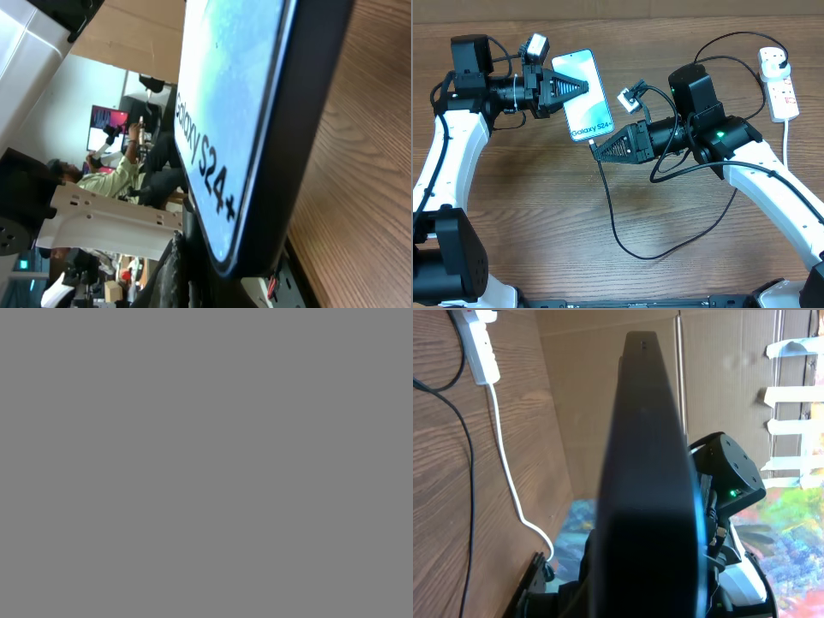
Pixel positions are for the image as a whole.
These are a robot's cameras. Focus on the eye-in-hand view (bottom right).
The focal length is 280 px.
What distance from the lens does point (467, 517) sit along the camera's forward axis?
0.456 meters

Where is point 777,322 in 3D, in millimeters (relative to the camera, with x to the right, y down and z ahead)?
(490, -437, 845)

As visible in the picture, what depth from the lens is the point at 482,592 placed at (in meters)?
0.474

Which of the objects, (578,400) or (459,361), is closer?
(459,361)

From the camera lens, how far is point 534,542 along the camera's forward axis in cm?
69.9

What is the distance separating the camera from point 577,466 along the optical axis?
3.422 ft

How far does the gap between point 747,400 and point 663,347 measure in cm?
33.5

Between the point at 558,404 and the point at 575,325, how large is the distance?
0.258 m

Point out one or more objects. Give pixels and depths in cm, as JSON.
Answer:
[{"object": "socket", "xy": [482, 348], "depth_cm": 49.9}]

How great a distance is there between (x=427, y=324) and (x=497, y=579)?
44.2cm

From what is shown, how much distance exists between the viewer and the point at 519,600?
55.9 cm

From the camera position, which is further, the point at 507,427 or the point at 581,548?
the point at 581,548

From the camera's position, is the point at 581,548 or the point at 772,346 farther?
the point at 581,548

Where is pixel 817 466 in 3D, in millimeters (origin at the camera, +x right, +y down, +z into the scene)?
(726, 8, 997)

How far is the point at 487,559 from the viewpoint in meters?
0.497

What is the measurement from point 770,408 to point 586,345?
2.134ft

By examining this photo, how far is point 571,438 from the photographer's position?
100.7 centimetres

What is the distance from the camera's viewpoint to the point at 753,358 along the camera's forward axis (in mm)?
883
